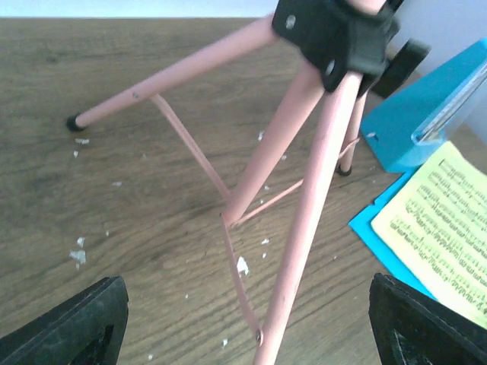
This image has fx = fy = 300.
In 'from the camera, the pink leg located at 257,34 is on the ___ of the stand leg located at 338,103', which option is correct, left or right?
A) left
B) right
A
In a horizontally mirrored copy of this shot, the stand leg located at 338,103 sits on which side of the pink leg located at 257,34, right or left?
A) left
B) right
A
